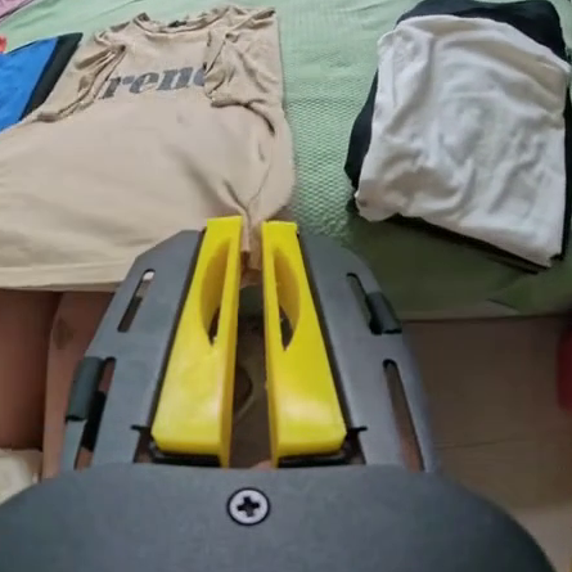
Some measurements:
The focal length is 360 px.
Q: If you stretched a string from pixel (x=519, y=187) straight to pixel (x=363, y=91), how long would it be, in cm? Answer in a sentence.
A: Measured in 3D, the distance from pixel (x=519, y=187) to pixel (x=363, y=91) is 25.0 centimetres.
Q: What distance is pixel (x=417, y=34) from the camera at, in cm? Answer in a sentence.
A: Pixel (x=417, y=34) has a depth from the camera of 33.7 centimetres.
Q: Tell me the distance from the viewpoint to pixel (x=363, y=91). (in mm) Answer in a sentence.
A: The depth of pixel (x=363, y=91) is 442 millimetres.
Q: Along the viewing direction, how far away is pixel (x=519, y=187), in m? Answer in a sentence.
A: From the lens, pixel (x=519, y=187) is about 0.316 metres away.
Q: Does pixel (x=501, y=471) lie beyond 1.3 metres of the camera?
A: No.
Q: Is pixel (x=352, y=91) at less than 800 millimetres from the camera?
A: Yes.
